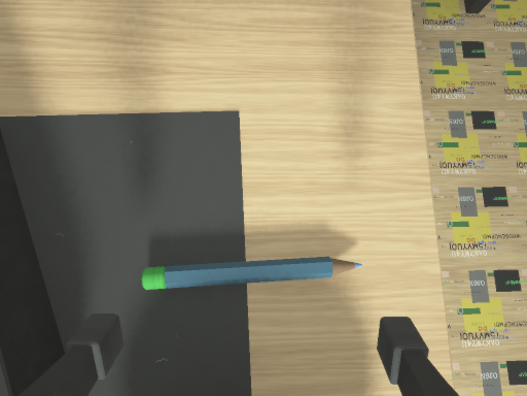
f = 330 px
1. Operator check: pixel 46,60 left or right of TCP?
left
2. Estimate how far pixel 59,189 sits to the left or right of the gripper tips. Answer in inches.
left 4 in
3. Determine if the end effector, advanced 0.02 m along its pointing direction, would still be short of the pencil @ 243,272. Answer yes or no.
yes
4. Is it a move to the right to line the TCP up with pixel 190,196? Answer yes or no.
no
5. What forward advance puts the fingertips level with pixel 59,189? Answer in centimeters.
about 6 cm
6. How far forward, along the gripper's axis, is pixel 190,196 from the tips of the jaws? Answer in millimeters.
about 62 mm
